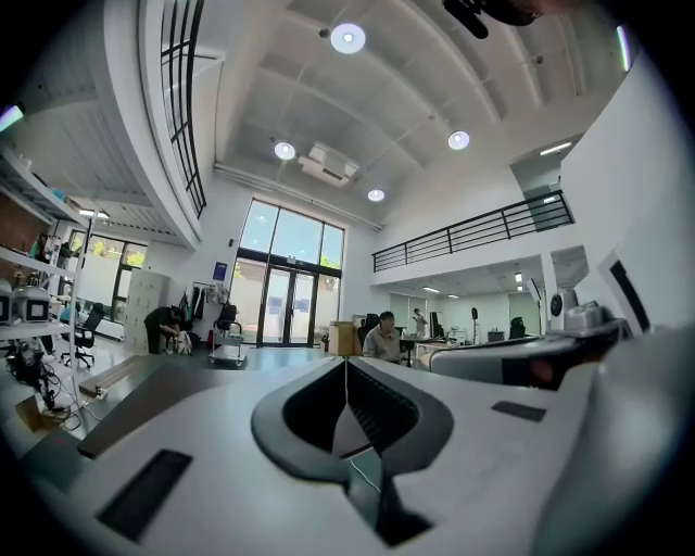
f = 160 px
Is the spot at pixel (354, 311) more than 40 ft from where the picture was taken? Write 1 for yes and 0 for no.
Answer: 0
What's the camera's distance to the spot at pixel (274, 260)? Report lengths in feet.
Answer: 16.6
Let me know the depth of the spot at pixel (401, 223). Report lengths in feet.
Answer: 19.9
The spot at pixel (401, 223) to the spot at pixel (274, 260), how far? Report lengths in feet.
Answer: 16.0
How far away from the viewer does the spot at pixel (441, 196) sit? Report lengths in feet.
Answer: 15.5
Determine whether the spot at pixel (465, 241) is located at a distance greater than 30 ft from the camera. Write 1 for yes and 0 for no.
Answer: 0
